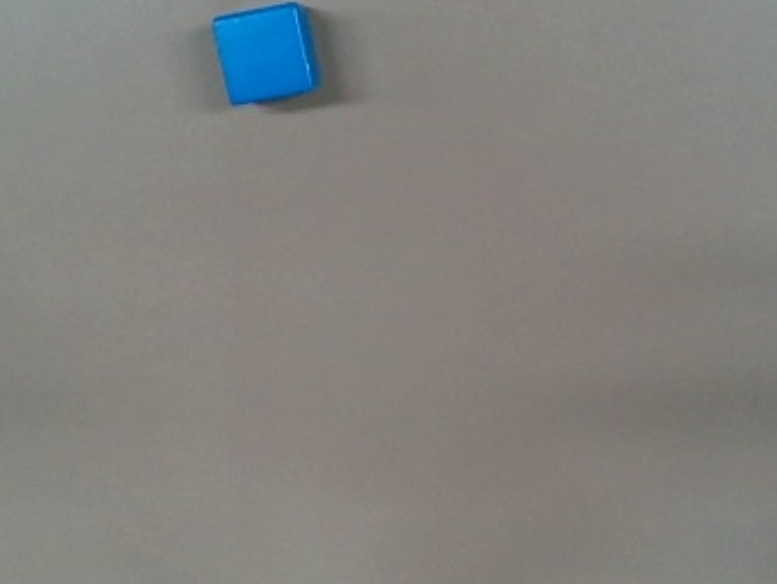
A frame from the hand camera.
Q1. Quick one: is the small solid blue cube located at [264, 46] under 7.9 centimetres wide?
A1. Yes

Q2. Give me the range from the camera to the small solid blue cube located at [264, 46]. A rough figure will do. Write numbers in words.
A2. Fifty centimetres

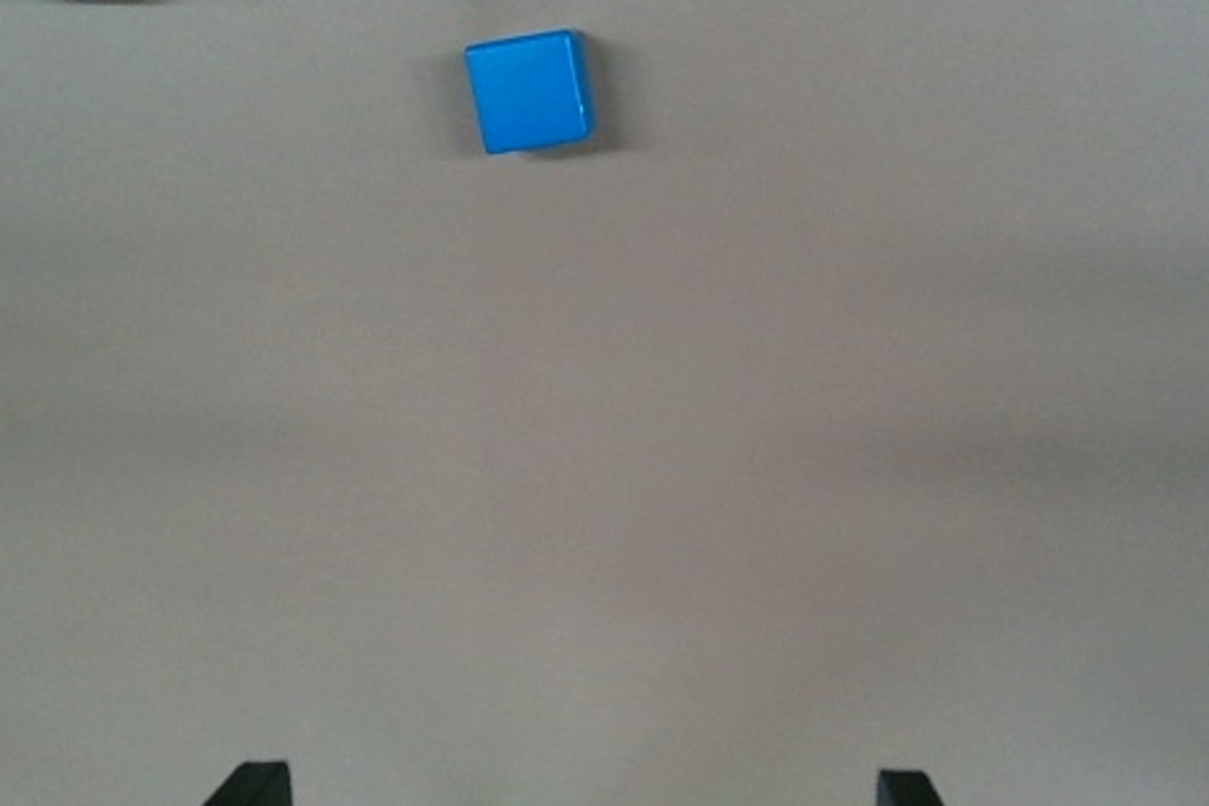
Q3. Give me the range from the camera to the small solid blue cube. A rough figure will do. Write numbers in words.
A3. Forty-six centimetres

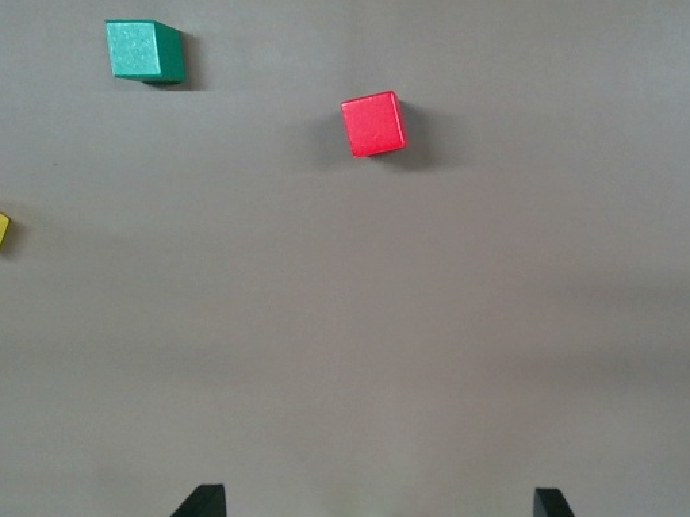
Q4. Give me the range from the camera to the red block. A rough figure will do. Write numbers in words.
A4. Forty-nine centimetres

